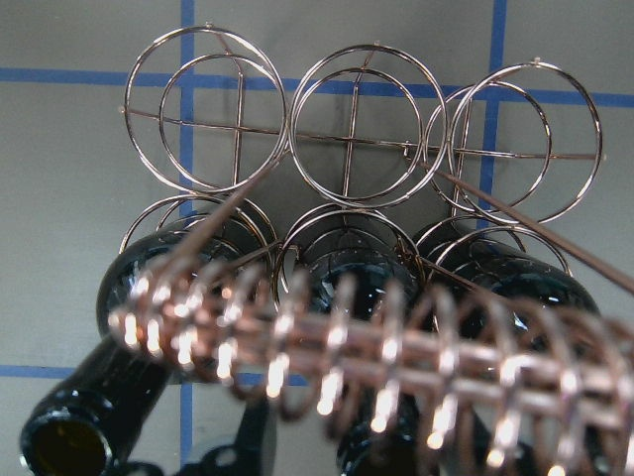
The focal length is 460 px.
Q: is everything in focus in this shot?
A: No, the coiled wire part nearest the camera is blurry, while the wire rings farther back look sharper.
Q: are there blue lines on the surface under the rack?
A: Yes, blue lines cross the grey surface in a grid.
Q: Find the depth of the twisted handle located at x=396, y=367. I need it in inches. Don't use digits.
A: Four inches.
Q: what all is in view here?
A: A copper-coloured wire rack with a coiled handle, several dark bottles, and a grey surface marked with blue lines.
